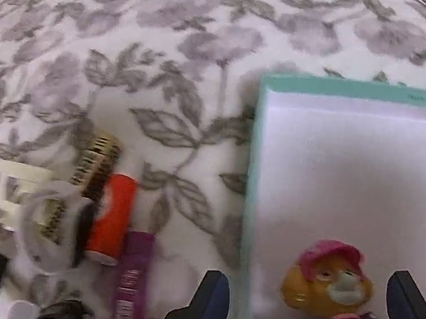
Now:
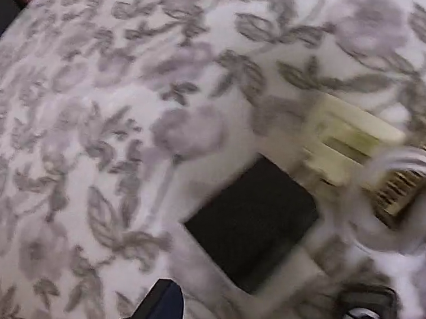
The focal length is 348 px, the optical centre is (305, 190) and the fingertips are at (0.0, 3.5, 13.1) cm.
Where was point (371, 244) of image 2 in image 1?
[50, 268]
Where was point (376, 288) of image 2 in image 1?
[63, 302]
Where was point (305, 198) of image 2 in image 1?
out of view
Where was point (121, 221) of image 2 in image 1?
out of view
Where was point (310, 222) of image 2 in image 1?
[3, 265]
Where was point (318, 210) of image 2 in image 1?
[3, 254]
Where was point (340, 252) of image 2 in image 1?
[45, 282]
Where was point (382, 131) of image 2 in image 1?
[35, 176]
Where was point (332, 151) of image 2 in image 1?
[13, 205]
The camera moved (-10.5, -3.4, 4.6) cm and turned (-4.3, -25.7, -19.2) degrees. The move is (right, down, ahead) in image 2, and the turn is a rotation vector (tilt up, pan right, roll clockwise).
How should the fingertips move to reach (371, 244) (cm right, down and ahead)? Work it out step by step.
Same point in image 1: (50, 268)
Lens distortion: too large to triangulate
Depth by eye ≈ 17.0 cm
Right of the camera = (x - centre x) * depth / focal length = (371 - 305) * 17.0 / 348 = 3.2 cm
Down from the camera = (y - centre y) * depth / focal length = (244 - 190) * 17.0 / 348 = 2.6 cm
Offset = (right, down, depth) - fingertips = (3.2, 2.6, 17.0) - (0.0, 3.5, 13.1) = (3.2, -0.9, 3.9) cm
Between the fingers? no
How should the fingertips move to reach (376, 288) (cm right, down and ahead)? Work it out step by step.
Same point in image 1: (63, 302)
Lens distortion: too large to triangulate
Depth by eye ≈ 16.0 cm
Right of the camera ≈ 3.4 cm
Down from the camera ≈ 4.7 cm
Offset = (right, down, depth) - fingertips = (3.4, 4.7, 16.0) - (0.0, 3.5, 13.1) = (3.4, 1.2, 2.9) cm
Between the fingers? no
